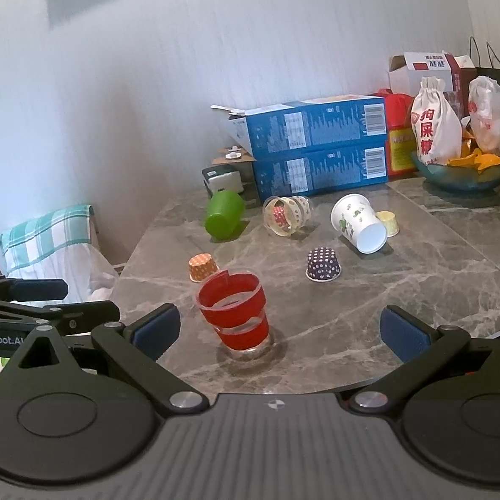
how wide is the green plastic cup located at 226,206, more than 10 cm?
no
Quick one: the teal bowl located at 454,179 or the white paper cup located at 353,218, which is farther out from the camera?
Looks like the teal bowl.
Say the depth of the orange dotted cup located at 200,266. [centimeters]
Roughly 45.4 cm from the viewpoint.
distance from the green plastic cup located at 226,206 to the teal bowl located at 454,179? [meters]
Around 0.437 m, point to point.
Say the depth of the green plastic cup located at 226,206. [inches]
Roughly 22.8 in from the viewpoint.
